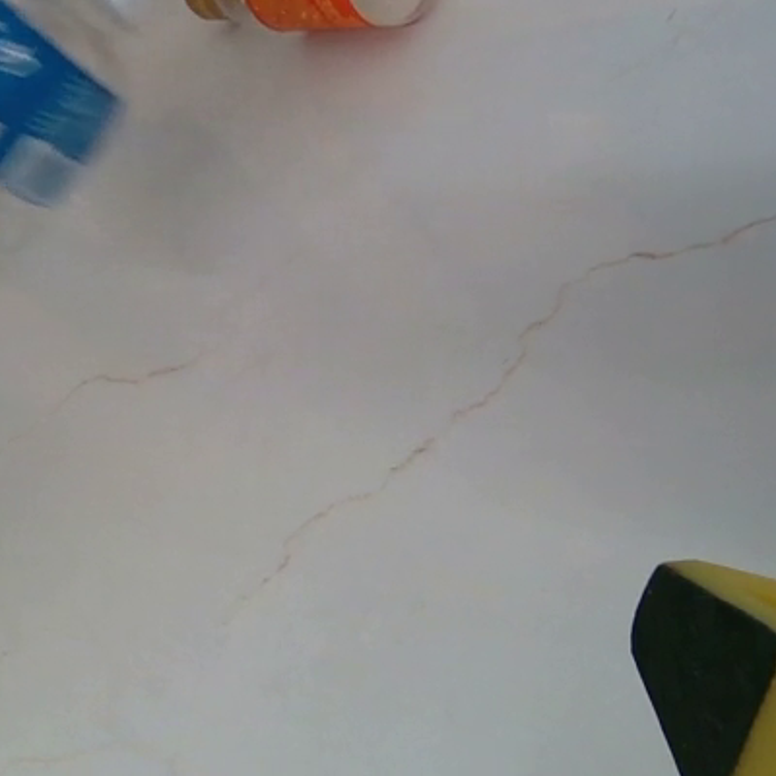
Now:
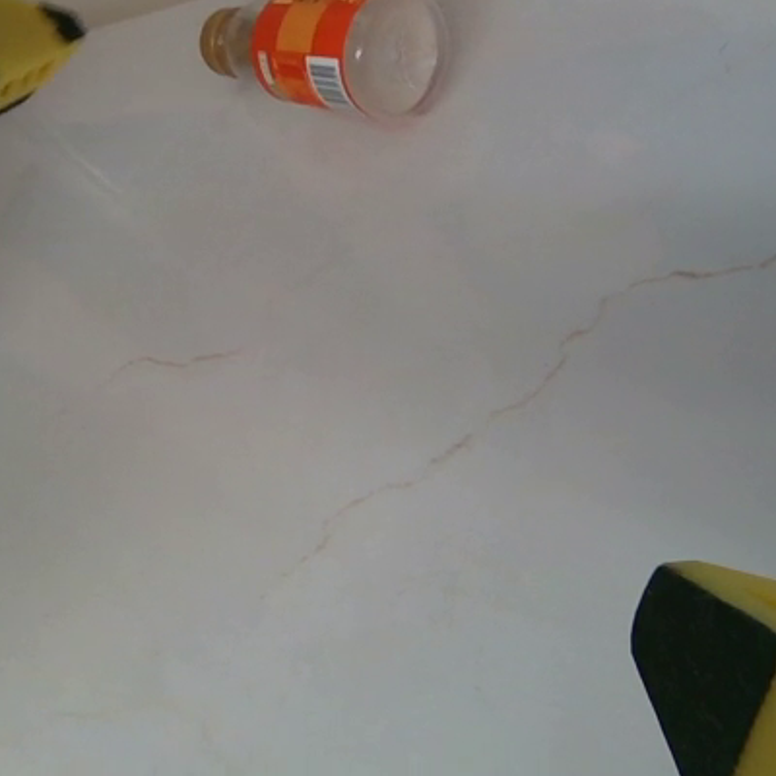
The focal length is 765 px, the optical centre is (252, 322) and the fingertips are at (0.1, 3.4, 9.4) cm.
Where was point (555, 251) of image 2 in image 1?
[515, 236]
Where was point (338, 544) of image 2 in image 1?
[300, 562]
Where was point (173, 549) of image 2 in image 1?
[129, 578]
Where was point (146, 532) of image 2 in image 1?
[100, 561]
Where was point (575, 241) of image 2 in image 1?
[534, 225]
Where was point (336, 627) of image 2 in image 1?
[302, 651]
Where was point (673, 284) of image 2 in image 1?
[632, 266]
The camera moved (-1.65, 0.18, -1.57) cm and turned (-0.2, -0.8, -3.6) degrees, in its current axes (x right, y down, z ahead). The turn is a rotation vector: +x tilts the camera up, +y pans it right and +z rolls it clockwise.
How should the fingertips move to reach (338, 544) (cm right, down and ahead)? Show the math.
Same point in image 1: (300, 562)
Lens distortion: small
With the camera's turn undone = (300, 562) rotated by (0.2, 0.8, 3.6) degrees = (296, 562)
Parallax in x = 296 − 338 = -42 px
Pixels from centre = 296 − 252 = 44 px
Depth = (focal length × move right − pixels from centre × move ahead) / parallax = (765 × (-1.65) − 44 × (-1.57)) / (-42) = (-1262.25 − (-69.08)) / (-42) = -1193.17 / (-42) = 28.4 cm
Right of the camera = (x − centre x) × depth / focal length = (338 − 252) × 28.4 / 765 = 3.2 cm
Down from the camera = (y − centre y) × depth / focal length = (544 − 322) × 28.4 / 765 = 8.2 cm
From the fingertips = (right, down, depth) − fingertips = (3.2, 8.2, 28.4) − (0.1, 3.4, 9.4) = (3.1, 4.8, 19.0) cm
Is that point where the fingertips would close? no
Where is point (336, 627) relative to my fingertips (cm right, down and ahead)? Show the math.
Same point in image 1: (302, 651)
Lens distortion: small
With the camera's turn undone = (302, 651) rotated by (0.2, 0.8, 3.6) degrees = (292, 651)
Parallax in x = 292 − 336 = -44 px
Pixels from centre = 292 − 252 = 40 px
Depth = (focal length × move right − pixels from centre × move ahead) / parallax = (765 × (-1.65) − 40 × (-1.57)) / (-44) = (-1262.25 − (-62.8)) / (-44) = -1199.45 / (-44) = 27.3 cm
Right of the camera = (x − centre x) × depth / focal length = (336 − 252) × 27.3 / 765 = 3.0 cm
Down from the camera = (y − centre y) × depth / focal length = (627 − 322) × 27.3 / 765 = 10.9 cm
From the fingertips = (right, down, depth) − fingertips = (3.0, 10.9, 27.3) − (0.1, 3.4, 9.4) = (2.9, 7.5, 17.9) cm
Is that point where the fingertips would close? no
